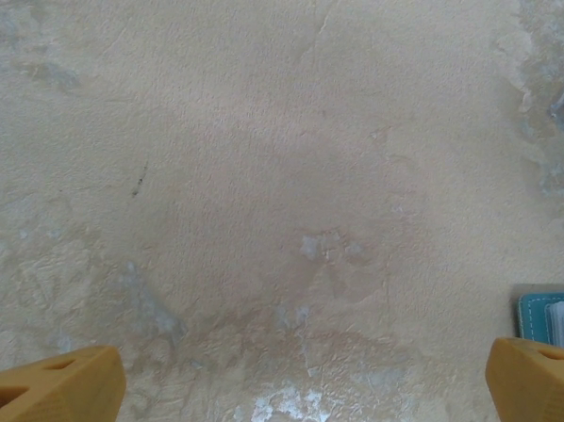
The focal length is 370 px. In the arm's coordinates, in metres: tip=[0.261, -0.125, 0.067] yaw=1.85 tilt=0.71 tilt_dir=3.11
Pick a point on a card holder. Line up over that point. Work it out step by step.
Card holder: at (544, 318)
Where the gripper would land: (266, 339)
Error right in the picture ≈ 0.128 m
Error up in the picture ≈ 0.007 m
Picture right, in the arm's axes = (cos(yaw), sin(yaw)) = (cos(1.85), sin(1.85)) = (-0.276, 0.961)
Picture up, in the arm's axes = (-sin(yaw), cos(yaw)) = (-0.961, -0.276)
Move = error right · picture right + error up · picture up = 0.128 · (-0.276, 0.961) + 0.007 · (-0.961, -0.276) = (-0.042, 0.121) m
Goal = tip + move = (0.261, -0.125) + (-0.042, 0.121) = (0.219, -0.004) m
Length of the move = √((-0.042)² + 0.121²) = 0.128 m
Already lined up (within 0.02 m)? 0.128 ≥ 0.02, so no
